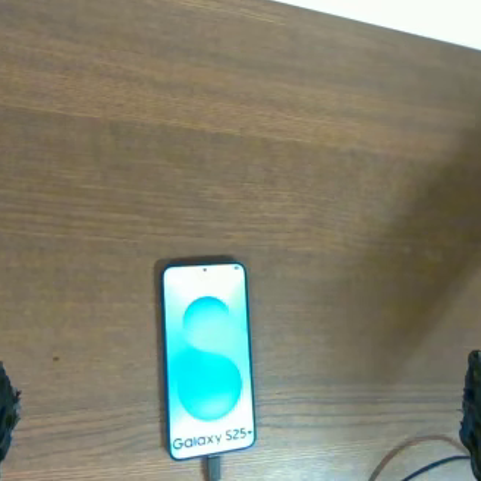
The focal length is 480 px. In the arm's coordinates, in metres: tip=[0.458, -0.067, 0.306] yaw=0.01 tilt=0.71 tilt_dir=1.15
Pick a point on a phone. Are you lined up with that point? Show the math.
Phone: at (206, 313)
Going straight down, the gripper lands at: (107, 324)
Offset right in the picture ≈ 0.080 m
Offset up in the picture ≈ 0.009 m
Picture right, in the arm's axes = (cos(yaw), sin(yaw)) = (cos(0.01), sin(0.01)) = (1.000, 0.010)
Picture up, in the arm's axes = (-sin(yaw), cos(yaw)) = (-0.010, 1.000)
Move = offset right × picture right + offset up × picture up = 0.080 × (1.000, 0.010) + 0.009 × (-0.010, 1.000) = (0.080, 0.010) m
Goal = tip + move = (0.458, -0.067) + (0.080, 0.010) = (0.538, -0.057) m
Length of the move = √(0.080² + 0.010²) = 0.081 m
Lined up (within 0.02 m)? 0.081 ≥ 0.02, so no
